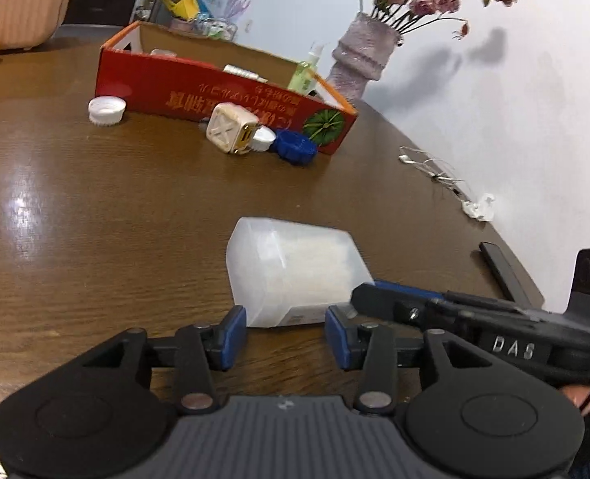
Q1. distance from camera to point (269, 275)?
A1. ~15.6 centimetres.

Q2. Check whether the distance from the camera to the translucent white plastic bottle @ (293, 271) is below 20 centimetres.
A2. Yes.

Q3. What is the distance between the camera and the red cardboard box @ (216, 91)?
A3. ~29.8 centimetres.

Q4. What's the range from the camera to point (64, 173)?
A4. ~18.6 centimetres.

Q5. how far behind the brown wooden table @ (84, 218), depth-wise, is point (227, 43)?
A5. ~26.5 centimetres.

Q6. distance camera point (202, 257)
A6. ~19.9 centimetres.

Q7. Camera distance of point (86, 15)?
A7. ~260.2 centimetres.

Q8. Does the camera see point (495, 417) from a shorter distance than point (40, 146)?
A8. Yes.

